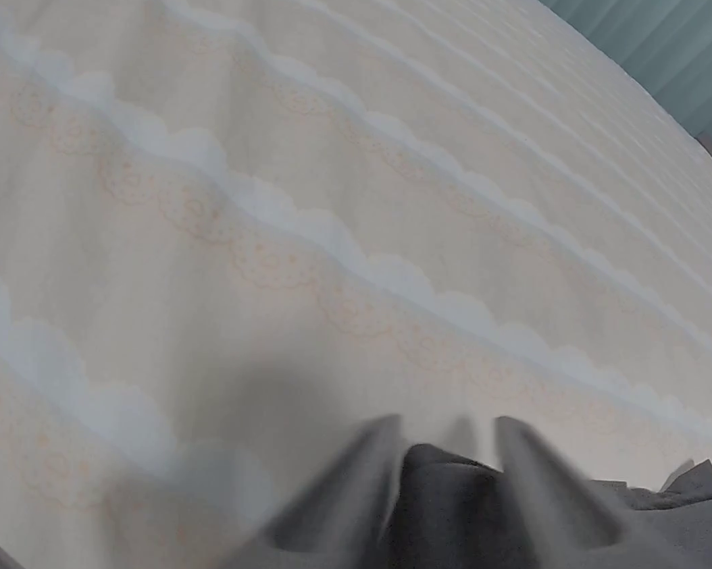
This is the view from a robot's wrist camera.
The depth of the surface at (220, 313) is 9.8 centimeters.
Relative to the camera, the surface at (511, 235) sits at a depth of 15.6 centimeters.
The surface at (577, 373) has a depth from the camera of 13.0 centimeters.
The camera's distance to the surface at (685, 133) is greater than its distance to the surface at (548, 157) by 50.9 centimeters.
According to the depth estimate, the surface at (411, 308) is 12.0 centimeters from the camera.
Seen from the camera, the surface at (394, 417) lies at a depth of 10.1 centimeters.
